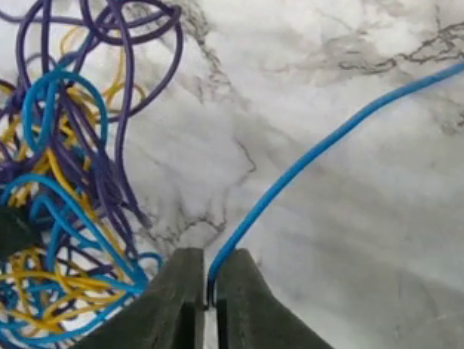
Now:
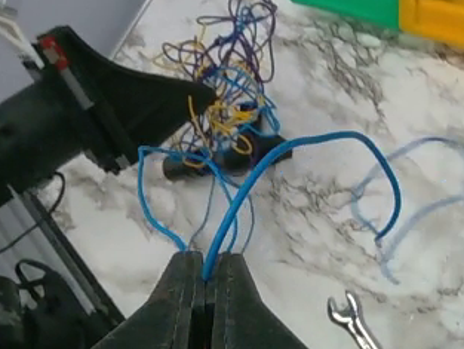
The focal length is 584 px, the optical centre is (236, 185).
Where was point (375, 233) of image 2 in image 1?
hidden
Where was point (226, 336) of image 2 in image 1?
on the gripper
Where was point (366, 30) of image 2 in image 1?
out of view
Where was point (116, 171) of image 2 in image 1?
moved
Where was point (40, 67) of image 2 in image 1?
out of view
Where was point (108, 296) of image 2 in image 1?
out of view
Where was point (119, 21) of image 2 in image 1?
out of view
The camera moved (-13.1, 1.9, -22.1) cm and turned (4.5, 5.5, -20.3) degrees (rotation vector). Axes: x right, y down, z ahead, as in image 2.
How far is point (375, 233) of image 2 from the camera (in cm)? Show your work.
Match in image 1: hidden, so can't triangulate
Depth by eye ≈ 43.1 cm
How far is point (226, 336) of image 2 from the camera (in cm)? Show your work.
Match in image 1: it moves with the camera, so can't triangulate
Depth by eye ≈ 8.8 cm
